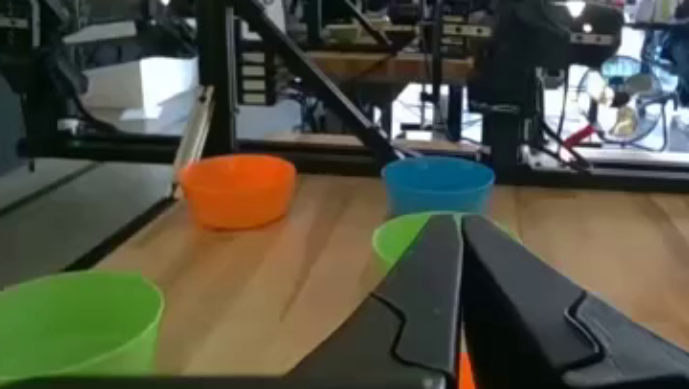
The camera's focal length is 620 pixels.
[request] Estimate the real-world distance between the spot at pixel (596, 311) and the spot at pixel (98, 18). (Unit: cm)
[reply] 102.0 cm
[request] Estimate the real-world distance between the spot at pixel (668, 190) and the spot at pixel (29, 351). (Unit: cm)
[reply] 66.8 cm
[request] Estimate the real-world distance between the spot at pixel (433, 299) and the spot at pixel (678, 60). (Unit: cm)
[reply] 483.6 cm
[request] Is the spot at pixel (232, 167) nearer than 170 cm to the camera or not? Return a boolean.
[reply] True
[request] Would the spot at pixel (668, 190) be more than 90 cm from the camera in this shot? Return a boolean.
[reply] False
[request] From the camera's point of view, which is nearer: the spot at pixel (98, 18) or the spot at pixel (678, 60)?
[reply] The spot at pixel (98, 18)
[request] Which sits closer to the camera, the spot at pixel (433, 299) or the spot at pixel (29, 351), in this frame?
[reply] The spot at pixel (433, 299)
[request] Depth to the spot at pixel (596, 311), please. (Unit: cm)
[reply] 6.9 cm
